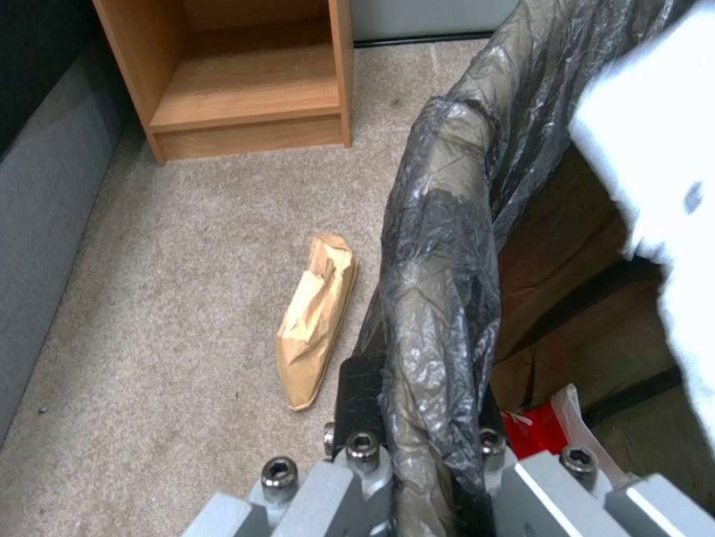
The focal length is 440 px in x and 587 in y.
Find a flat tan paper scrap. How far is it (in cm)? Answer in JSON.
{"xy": [316, 319], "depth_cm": 54.5}
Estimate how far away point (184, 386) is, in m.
0.585
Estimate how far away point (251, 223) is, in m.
0.738
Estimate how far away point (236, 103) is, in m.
0.817
